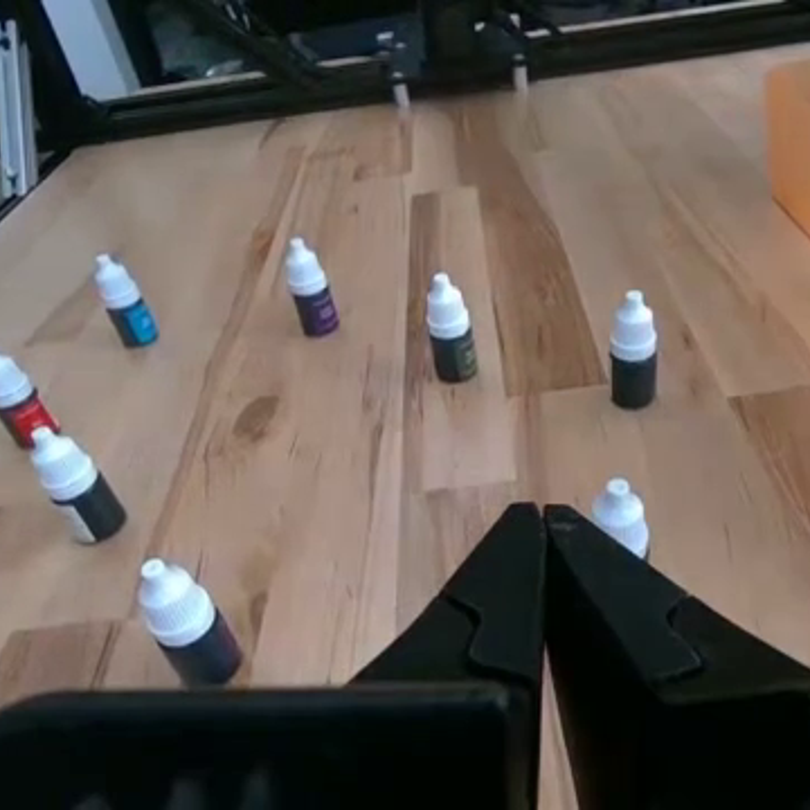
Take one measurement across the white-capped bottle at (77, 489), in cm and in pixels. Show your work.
True span ≈ 4.7 cm
Opposite edges: (38, 430), (110, 537)
Span in the image = √((110 − 38)² + (537 − 430)²) = 129 px
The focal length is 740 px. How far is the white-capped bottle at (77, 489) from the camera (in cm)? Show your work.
Distance = focal length × true span ÷ span in the image = 740 × 4.7 ÷ 129 = 27.0 cm
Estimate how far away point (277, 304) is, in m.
0.400
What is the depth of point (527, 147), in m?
0.541
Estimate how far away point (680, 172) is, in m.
0.469
